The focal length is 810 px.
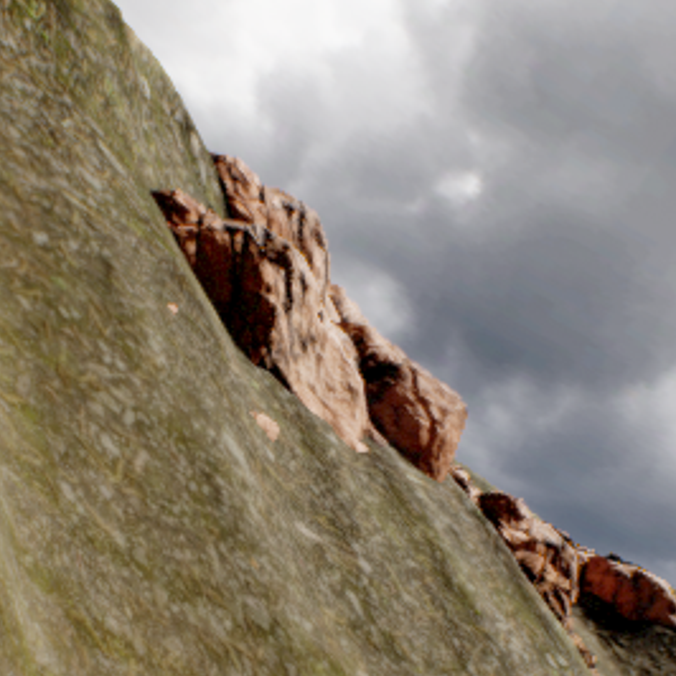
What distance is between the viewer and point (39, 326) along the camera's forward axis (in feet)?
88.3

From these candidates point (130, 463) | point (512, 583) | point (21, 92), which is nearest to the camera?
point (130, 463)

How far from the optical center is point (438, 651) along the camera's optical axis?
3377 cm

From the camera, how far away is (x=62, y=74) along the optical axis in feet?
155

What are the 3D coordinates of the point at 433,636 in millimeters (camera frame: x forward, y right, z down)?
(34471, 4237, 13253)

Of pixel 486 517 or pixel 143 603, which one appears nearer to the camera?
pixel 143 603

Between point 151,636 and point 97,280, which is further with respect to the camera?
point 97,280

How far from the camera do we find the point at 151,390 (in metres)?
29.4

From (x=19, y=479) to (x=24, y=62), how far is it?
30.8 metres

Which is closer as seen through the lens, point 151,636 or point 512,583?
point 151,636

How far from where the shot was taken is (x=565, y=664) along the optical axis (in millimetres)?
44015

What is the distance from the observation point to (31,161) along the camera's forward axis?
120 ft

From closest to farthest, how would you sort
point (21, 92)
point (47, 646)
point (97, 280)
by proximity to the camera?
point (47, 646)
point (97, 280)
point (21, 92)

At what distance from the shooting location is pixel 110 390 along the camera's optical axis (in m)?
27.4

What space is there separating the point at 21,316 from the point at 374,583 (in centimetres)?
1848

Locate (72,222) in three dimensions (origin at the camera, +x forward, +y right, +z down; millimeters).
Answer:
(34884, -11141, -4490)

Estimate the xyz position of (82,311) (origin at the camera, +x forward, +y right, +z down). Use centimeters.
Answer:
(2972, -932, -78)

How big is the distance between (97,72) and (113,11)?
30.0 feet

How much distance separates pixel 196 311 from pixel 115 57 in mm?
23528

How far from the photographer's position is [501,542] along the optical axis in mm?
52291

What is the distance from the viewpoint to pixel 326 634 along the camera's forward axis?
91.4 ft

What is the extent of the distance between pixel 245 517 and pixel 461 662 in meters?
13.3

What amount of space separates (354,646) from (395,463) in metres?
20.7
